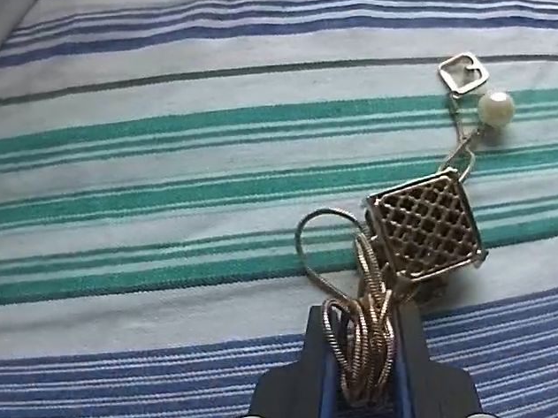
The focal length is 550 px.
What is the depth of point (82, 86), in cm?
14.3
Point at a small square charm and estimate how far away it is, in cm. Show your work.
Pixel: (420, 223)
Edge pixels: (377, 246), (471, 212)
Apparent span = sqrt((471 - 377)^2 + (246 - 212)^2) = 100 px
Actual span: about 2.5 cm
Distance = focal length * actual span / apparent span = 550 * 2.5 / 100 = 13.8 cm
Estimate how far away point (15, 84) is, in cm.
14.0
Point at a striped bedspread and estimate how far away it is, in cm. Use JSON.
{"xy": [91, 283], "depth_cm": 12.2}
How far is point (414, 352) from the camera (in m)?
0.10
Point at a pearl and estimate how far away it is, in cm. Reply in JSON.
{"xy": [494, 107], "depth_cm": 15.4}
